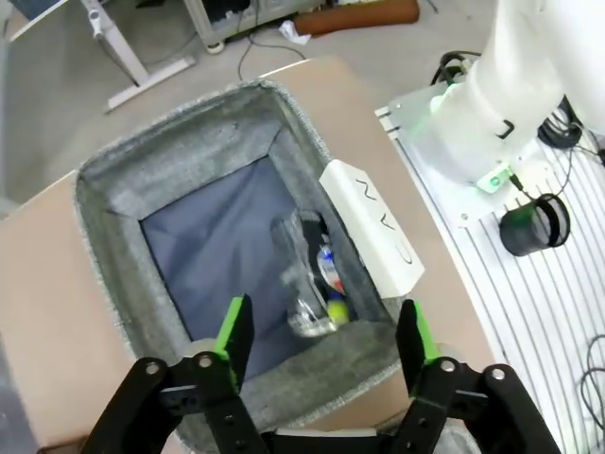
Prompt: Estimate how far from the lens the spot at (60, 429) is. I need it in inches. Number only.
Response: 11

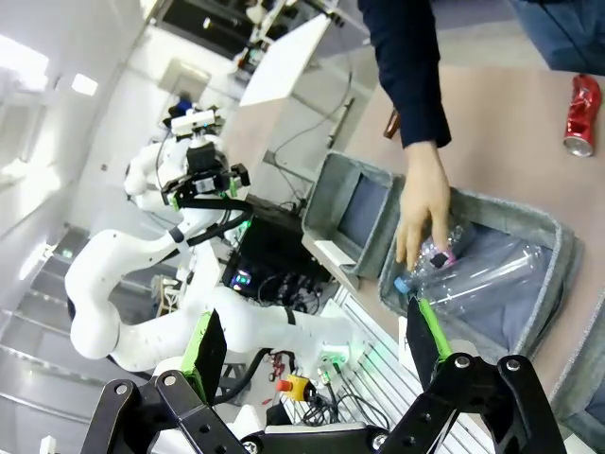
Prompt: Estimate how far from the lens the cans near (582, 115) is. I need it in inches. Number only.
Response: 14

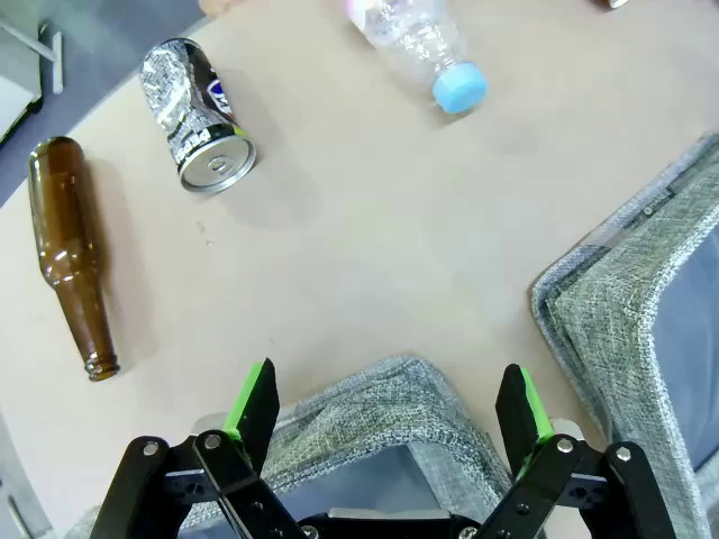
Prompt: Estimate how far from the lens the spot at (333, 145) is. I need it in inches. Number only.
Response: 9

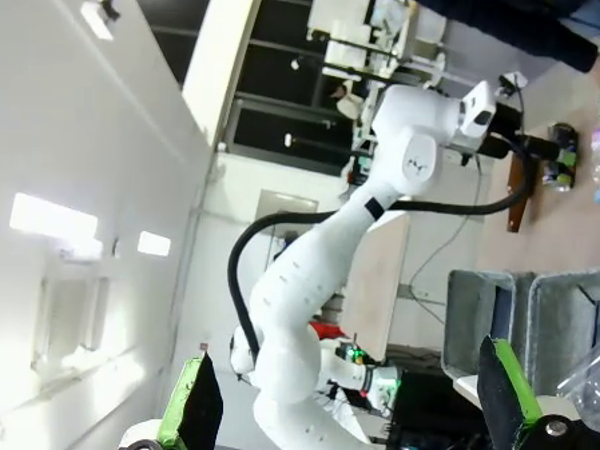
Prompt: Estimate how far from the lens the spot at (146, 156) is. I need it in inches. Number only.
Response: 152

